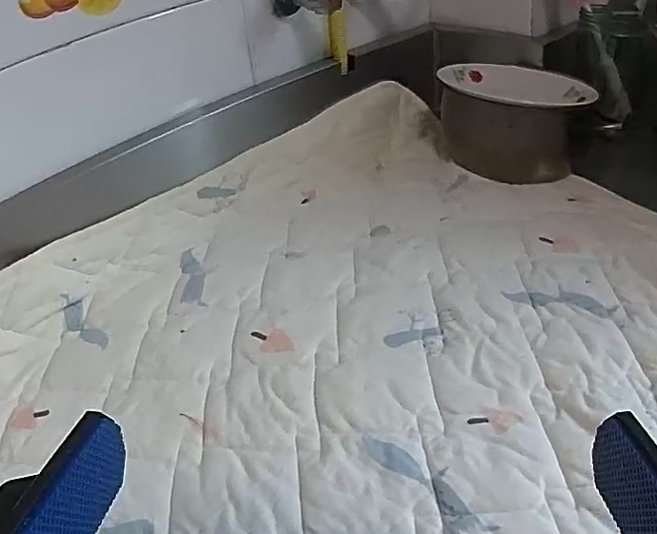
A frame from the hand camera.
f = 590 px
- depth at the surface at (142, 128): 0.528 m.
- the quilted cloth at (354, 381) distance to camera: 0.399 m.
- camera range to the surface at (255, 157): 0.606 m.
- the quilted cloth at (354, 381) distance from the surface at (303, 296): 0.108 m.
- the surface at (237, 10) depth estimate: 0.555 m.
